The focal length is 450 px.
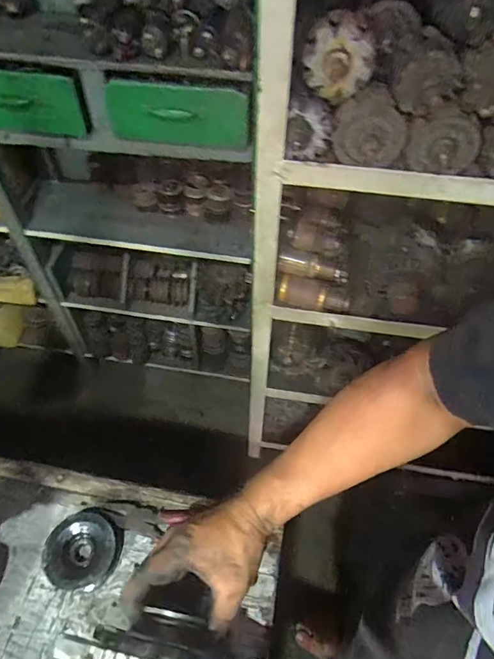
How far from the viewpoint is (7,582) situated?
51.8cm

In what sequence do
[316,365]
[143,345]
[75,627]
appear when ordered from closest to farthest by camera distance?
[75,627], [316,365], [143,345]

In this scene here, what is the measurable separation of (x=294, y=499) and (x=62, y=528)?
10.94 inches

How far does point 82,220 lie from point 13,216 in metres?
0.20

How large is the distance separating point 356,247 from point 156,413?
3.524 ft

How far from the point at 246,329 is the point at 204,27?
81.0cm

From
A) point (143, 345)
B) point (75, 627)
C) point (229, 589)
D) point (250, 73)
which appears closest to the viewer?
point (229, 589)

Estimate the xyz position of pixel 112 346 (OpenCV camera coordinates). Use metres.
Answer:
(-0.487, 0.061, 1.609)

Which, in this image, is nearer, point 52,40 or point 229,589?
point 229,589

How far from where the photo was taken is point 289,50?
54.5 cm

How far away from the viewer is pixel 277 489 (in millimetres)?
461

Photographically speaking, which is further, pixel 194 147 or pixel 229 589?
pixel 194 147

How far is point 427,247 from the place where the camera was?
0.83 meters

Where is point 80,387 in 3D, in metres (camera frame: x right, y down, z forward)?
(-0.633, 0.220, 1.697)

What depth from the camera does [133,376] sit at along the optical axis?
1676 mm

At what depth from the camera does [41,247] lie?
4.140 feet

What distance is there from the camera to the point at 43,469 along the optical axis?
1.967 ft

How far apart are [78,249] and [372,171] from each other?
964mm

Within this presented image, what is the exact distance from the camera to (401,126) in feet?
1.91

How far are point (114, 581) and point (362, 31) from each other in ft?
2.35

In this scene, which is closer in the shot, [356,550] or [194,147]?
[194,147]

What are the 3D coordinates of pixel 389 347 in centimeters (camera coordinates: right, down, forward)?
(36.4, 4.5, 115.2)

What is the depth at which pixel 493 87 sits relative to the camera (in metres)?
0.54
